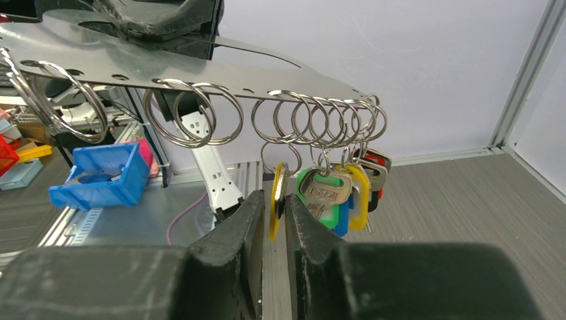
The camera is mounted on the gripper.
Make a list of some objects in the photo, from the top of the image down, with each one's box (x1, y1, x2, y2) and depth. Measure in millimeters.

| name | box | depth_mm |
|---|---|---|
| blue plastic bin | [49, 143, 150, 210] | 771 |
| yellow plastic object | [17, 145, 53, 163] | 2574 |
| yellow plastic object | [336, 164, 370, 231] | 183 |
| silver key | [299, 167, 352, 219] | 172 |

